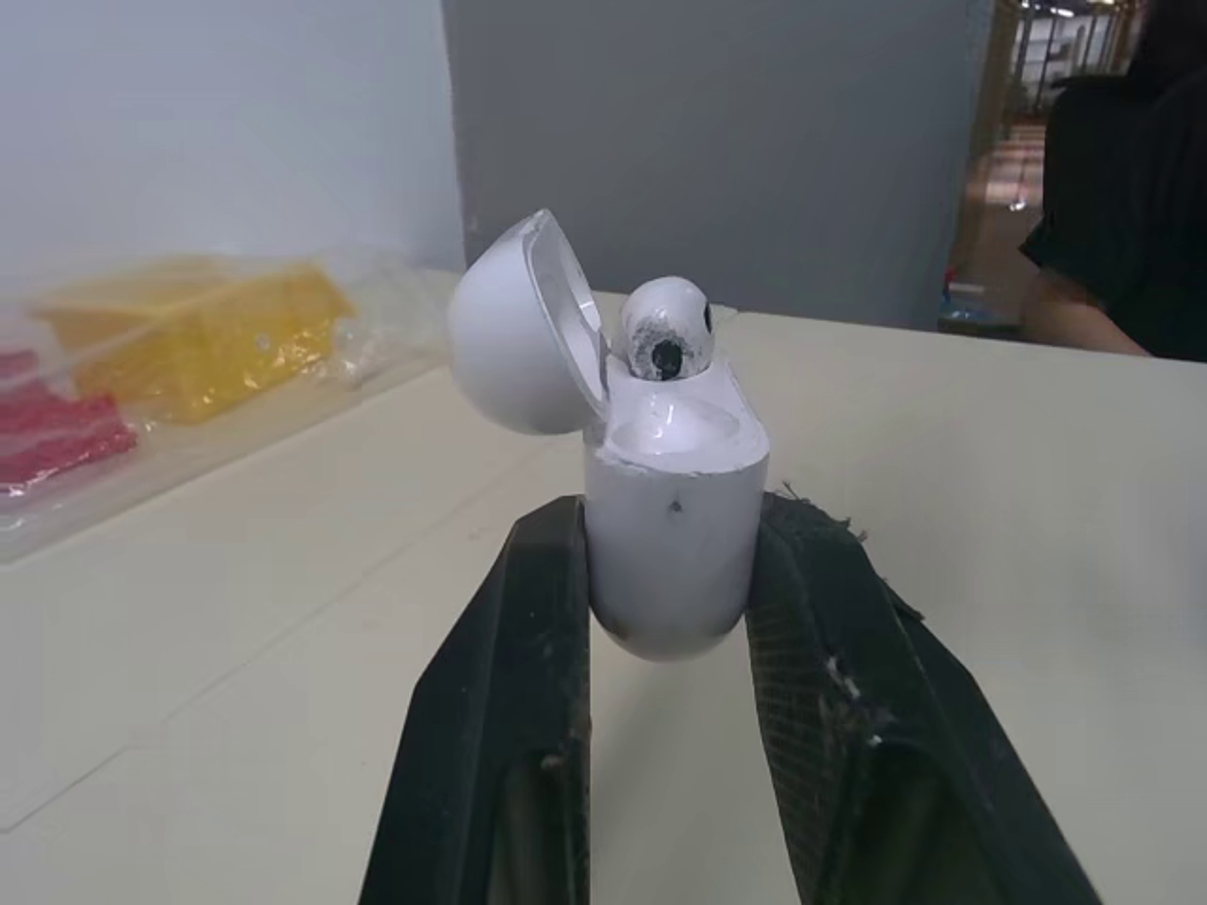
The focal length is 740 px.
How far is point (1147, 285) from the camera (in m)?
0.863
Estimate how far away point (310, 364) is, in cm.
53.8
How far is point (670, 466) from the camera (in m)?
0.074
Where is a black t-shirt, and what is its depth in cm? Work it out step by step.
Location: (1121, 230)
Edges: (1114, 80), (1114, 319)
Span in the image = 319 - 80 = 239 px
Real span ≈ 28.2 cm
Depth = focal length · real span / span in the image = 740 · 28.2 / 239 = 87.3 cm
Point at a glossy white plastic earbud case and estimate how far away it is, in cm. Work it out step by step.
Location: (676, 444)
Edges: (515, 226), (741, 611)
Span in the image = √((741 - 515)² + (611 - 226)²) = 446 px
Real span ≈ 5.0 cm
Depth = focal length · real span / span in the image = 740 · 5.0 / 446 = 8.3 cm
